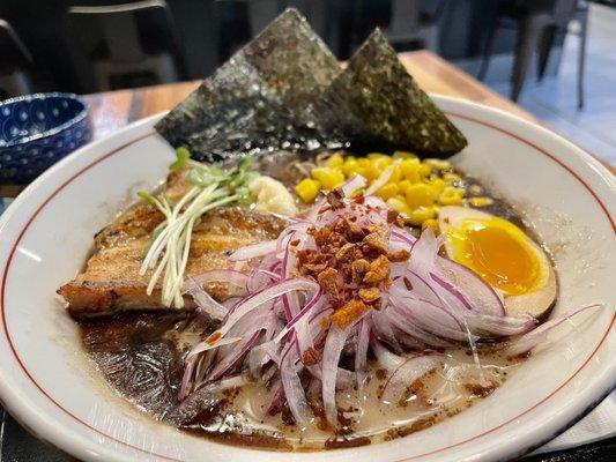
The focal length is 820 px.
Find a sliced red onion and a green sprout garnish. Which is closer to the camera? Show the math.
Sliced red onion: pixel (305, 308), depth ~ 24.0 cm
Green sprout garnish: pixel (188, 217), depth ~ 29.5 cm
Compare the depths: 24.0 < 29.5
Closer to the camera: sliced red onion
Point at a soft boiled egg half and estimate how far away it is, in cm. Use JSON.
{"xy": [501, 258], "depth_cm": 27.6}
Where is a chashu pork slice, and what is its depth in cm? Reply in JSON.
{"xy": [132, 245], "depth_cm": 28.8}
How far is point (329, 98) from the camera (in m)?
0.348
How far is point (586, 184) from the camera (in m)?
0.271
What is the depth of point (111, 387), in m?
0.243
